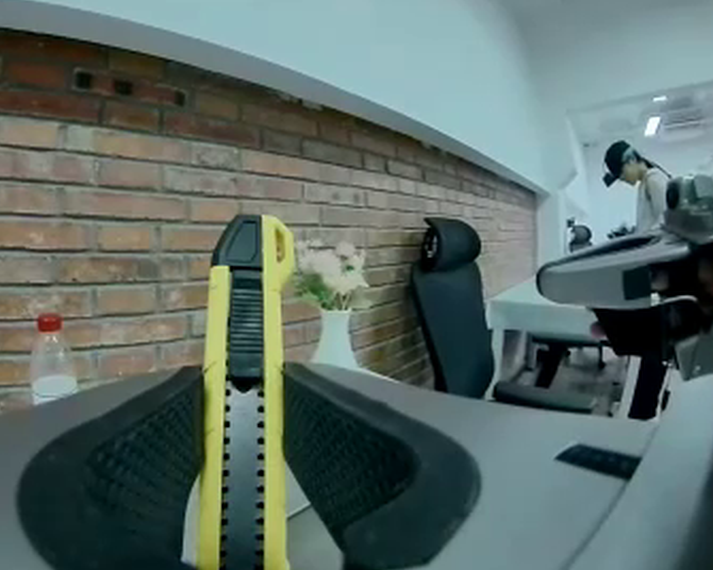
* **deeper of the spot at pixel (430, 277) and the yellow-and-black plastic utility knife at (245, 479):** spot at pixel (430, 277)
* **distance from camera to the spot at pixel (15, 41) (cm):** 22.2
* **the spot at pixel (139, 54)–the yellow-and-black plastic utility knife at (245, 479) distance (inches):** 26.4
